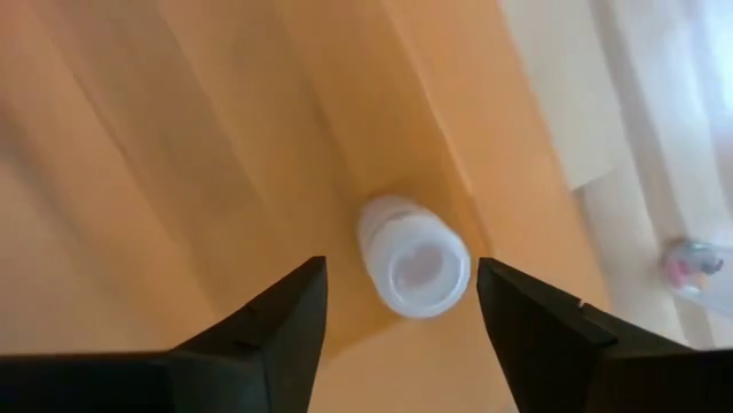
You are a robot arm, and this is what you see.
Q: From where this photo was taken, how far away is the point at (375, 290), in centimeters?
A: Depth: 18.3cm.
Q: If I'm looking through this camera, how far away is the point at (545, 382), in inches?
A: The depth is 2.8in.
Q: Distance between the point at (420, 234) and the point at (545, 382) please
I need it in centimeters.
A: Roughly 5.7cm in a straight line.
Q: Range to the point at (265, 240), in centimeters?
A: Estimated at 17.2cm.
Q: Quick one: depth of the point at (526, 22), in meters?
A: 0.172m, roughly.
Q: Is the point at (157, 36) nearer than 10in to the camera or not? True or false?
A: true
